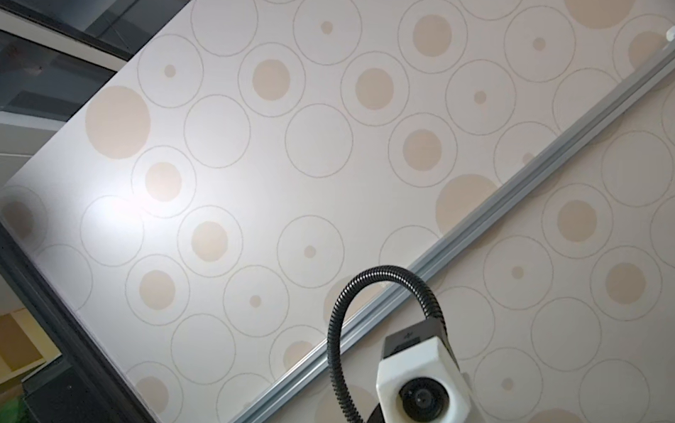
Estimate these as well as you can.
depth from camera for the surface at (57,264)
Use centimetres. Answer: Close to 80.9 cm.
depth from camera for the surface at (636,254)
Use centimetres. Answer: Close to 65.9 cm.
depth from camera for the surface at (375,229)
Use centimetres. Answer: Close to 72.4 cm.
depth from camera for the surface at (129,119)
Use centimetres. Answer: Close to 77.8 cm.
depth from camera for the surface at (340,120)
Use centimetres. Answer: Close to 72.4 cm.
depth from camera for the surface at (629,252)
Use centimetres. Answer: Close to 66.0 cm.
